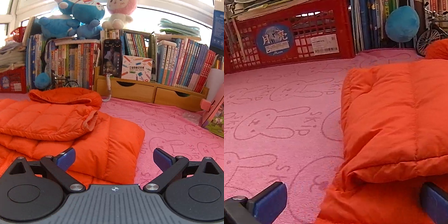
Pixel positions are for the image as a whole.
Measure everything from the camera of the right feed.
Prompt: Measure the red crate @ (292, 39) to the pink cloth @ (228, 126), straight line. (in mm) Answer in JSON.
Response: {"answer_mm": 273}

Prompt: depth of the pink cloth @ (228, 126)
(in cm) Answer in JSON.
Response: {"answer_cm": 33.4}

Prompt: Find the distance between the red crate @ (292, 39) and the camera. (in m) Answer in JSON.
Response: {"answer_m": 0.526}

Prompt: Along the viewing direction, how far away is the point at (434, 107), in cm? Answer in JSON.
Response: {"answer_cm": 16.5}

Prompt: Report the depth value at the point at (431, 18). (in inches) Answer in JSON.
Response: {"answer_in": 17.7}

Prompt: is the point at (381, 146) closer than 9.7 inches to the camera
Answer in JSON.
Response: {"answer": true}

